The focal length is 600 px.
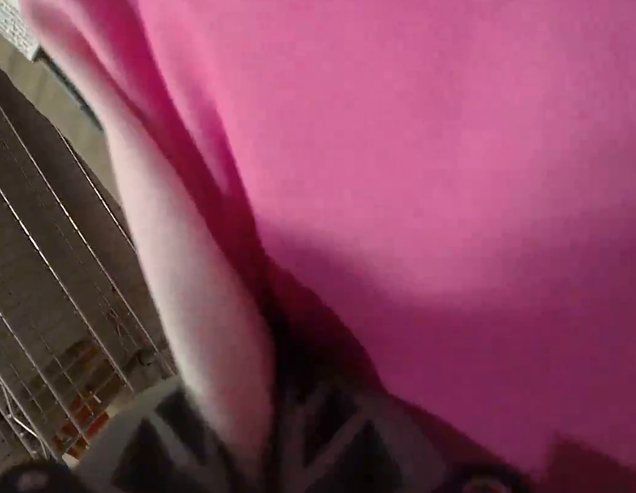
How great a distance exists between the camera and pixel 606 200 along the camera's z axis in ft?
0.29

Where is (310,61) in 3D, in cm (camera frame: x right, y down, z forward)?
(-0.1, -3.0, 9.5)

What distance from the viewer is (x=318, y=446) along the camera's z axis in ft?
0.30

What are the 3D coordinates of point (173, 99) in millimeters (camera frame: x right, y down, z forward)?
(-26, -26, 104)

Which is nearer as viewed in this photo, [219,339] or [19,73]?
[219,339]

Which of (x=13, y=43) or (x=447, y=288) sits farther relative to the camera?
(x=13, y=43)

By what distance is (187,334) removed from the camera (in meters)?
0.10

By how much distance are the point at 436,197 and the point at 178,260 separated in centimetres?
4.3

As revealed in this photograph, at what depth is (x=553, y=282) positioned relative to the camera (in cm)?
9.5

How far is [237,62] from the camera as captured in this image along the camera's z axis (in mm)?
97

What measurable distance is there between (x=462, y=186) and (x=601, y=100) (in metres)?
0.02

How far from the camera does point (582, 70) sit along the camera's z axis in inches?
3.37

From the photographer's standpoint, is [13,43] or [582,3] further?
[13,43]

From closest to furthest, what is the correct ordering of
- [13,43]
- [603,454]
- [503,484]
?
[503,484]
[603,454]
[13,43]

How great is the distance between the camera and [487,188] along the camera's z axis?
0.306 feet

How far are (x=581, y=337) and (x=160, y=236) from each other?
70 millimetres

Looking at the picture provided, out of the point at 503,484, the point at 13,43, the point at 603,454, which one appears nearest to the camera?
the point at 503,484

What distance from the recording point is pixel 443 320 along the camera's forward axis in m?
0.10

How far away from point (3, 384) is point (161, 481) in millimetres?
510

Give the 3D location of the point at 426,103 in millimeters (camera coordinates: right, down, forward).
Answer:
(17, -22, 92)

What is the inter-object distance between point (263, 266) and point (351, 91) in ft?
0.12

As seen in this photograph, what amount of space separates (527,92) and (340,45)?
29mm

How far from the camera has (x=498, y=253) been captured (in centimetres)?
9.6
